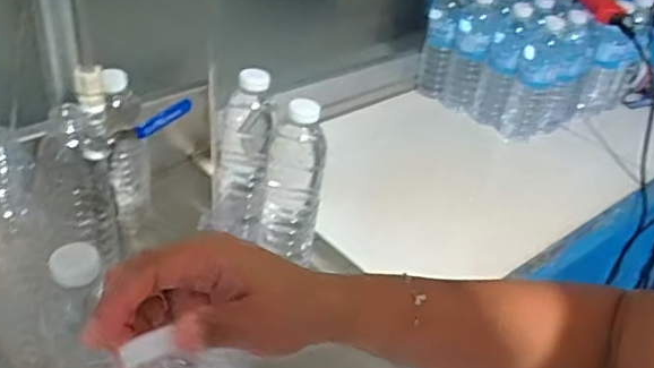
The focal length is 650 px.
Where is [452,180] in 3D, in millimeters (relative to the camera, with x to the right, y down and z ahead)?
(220, -5, 1143)

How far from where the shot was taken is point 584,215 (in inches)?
44.67

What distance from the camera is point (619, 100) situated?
1217mm

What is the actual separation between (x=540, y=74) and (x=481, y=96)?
12.2 cm

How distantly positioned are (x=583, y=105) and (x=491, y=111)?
7.73 inches

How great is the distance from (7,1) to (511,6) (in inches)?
30.12

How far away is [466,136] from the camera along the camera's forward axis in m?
1.11

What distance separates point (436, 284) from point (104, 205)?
1.437ft

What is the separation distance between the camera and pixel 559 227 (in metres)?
1.16

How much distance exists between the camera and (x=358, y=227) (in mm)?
1199

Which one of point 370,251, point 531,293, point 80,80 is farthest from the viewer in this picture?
point 370,251

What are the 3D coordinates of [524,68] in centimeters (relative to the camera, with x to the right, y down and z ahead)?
(31.2, -18.1, 103.6)

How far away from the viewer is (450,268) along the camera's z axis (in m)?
1.22

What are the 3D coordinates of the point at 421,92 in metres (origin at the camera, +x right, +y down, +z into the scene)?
(0.168, -0.161, 1.161)

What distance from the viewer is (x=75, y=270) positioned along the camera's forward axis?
0.42 m

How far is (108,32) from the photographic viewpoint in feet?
3.86

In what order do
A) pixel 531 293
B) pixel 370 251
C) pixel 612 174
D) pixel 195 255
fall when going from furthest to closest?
pixel 370 251
pixel 612 174
pixel 531 293
pixel 195 255

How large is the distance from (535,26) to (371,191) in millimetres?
383

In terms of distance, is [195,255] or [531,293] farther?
[531,293]

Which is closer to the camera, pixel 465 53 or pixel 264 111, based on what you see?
pixel 264 111

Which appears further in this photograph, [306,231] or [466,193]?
[466,193]

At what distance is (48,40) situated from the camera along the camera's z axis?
0.74 m

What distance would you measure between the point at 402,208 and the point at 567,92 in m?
0.34
